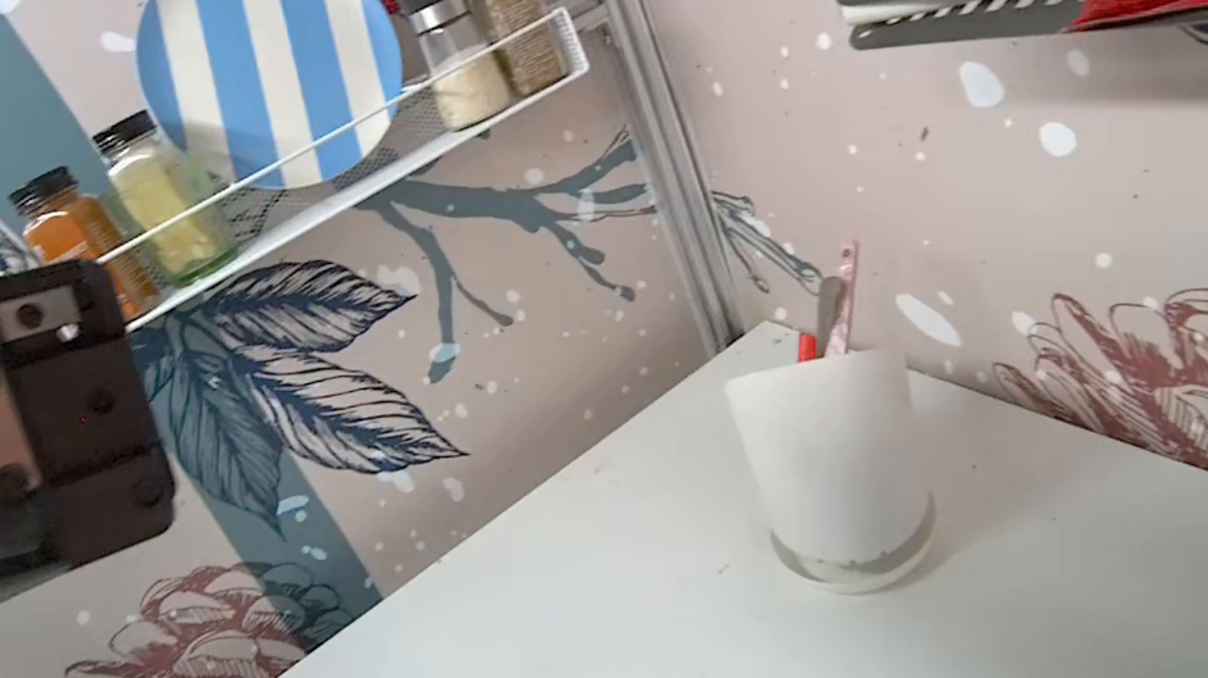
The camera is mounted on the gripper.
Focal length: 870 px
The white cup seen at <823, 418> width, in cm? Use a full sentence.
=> The white cup seen at <823, 418> is approximately 10.6 cm in width.
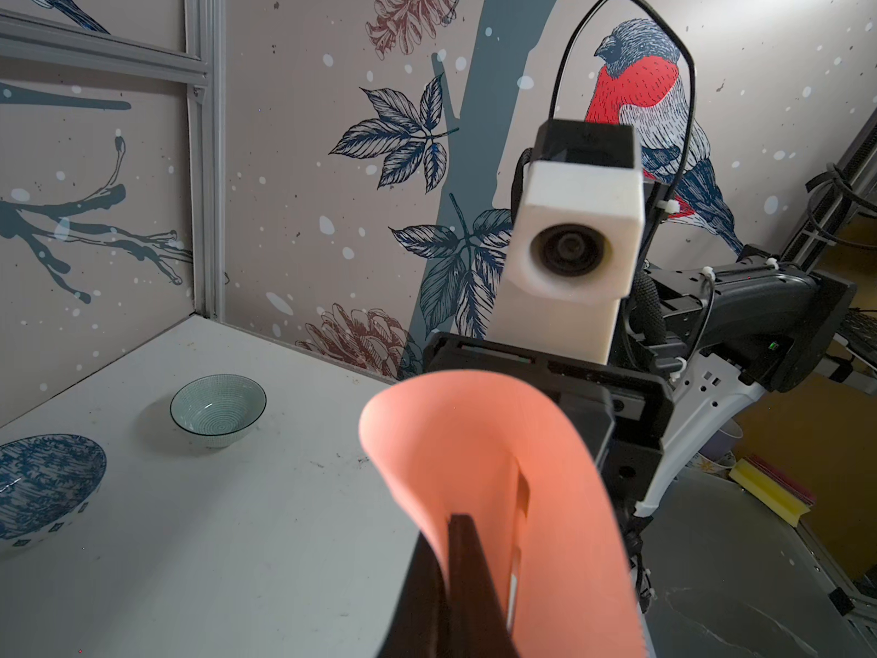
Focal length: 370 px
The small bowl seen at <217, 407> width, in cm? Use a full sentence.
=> The small bowl seen at <217, 407> is approximately 10.4 cm in width.
